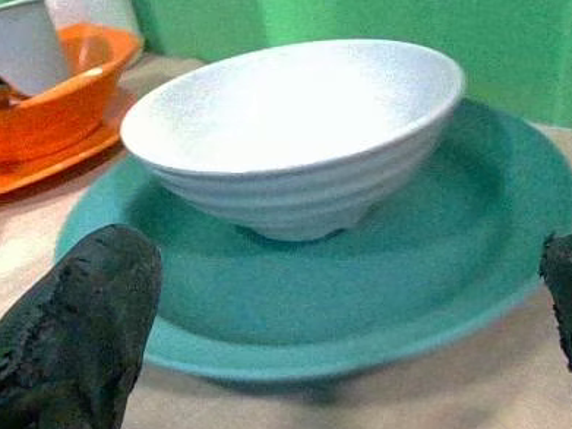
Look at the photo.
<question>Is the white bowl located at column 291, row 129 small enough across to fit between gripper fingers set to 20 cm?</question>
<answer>yes</answer>
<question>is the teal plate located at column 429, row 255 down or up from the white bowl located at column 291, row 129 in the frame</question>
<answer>down</answer>
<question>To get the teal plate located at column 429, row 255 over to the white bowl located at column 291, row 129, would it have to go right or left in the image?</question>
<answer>left</answer>
